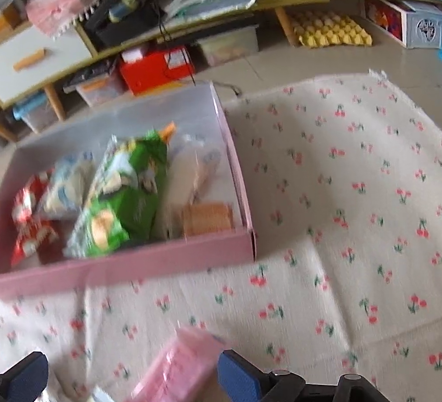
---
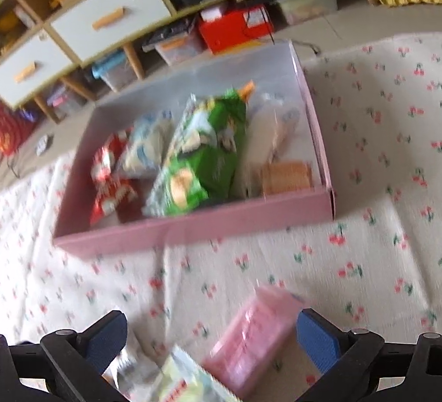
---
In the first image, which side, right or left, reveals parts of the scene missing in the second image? Right
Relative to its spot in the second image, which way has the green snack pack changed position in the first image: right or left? Left
